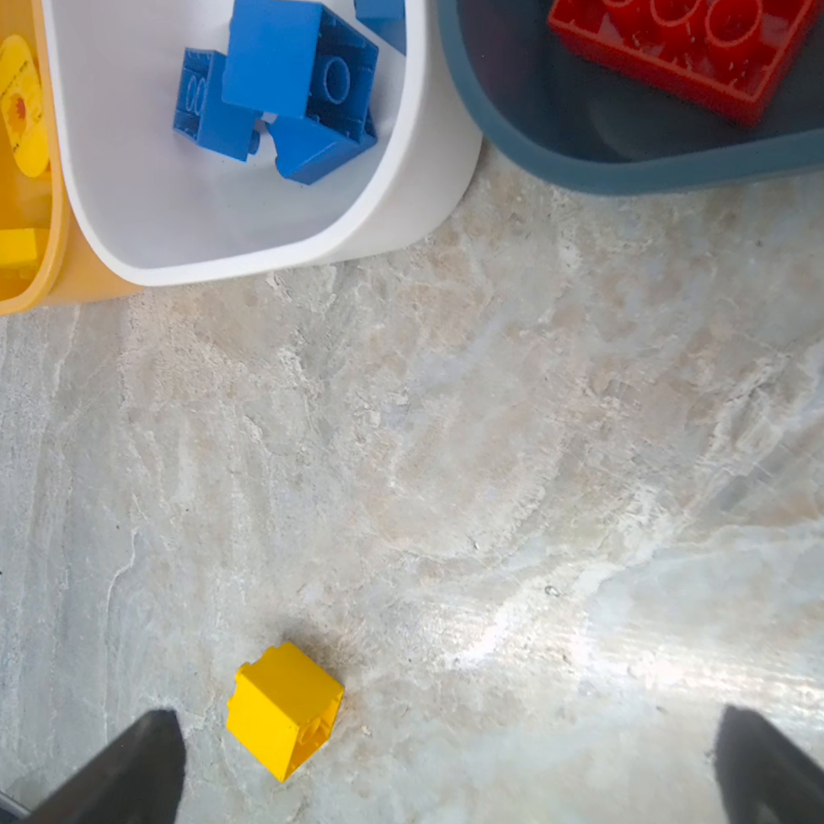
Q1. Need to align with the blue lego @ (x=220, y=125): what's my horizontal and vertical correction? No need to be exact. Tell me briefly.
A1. The offset is 85 millimeters left and 83 millimeters up.

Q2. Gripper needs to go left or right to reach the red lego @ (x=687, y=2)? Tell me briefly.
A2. Hmm, right.

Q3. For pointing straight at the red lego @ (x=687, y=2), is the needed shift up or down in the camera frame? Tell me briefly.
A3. Direction: up.

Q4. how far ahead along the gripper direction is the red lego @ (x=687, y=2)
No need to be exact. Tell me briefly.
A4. About 123 millimeters along the axis.

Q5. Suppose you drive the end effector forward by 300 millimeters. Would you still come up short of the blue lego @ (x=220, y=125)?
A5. No

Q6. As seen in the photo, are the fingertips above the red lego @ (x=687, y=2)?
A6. No.

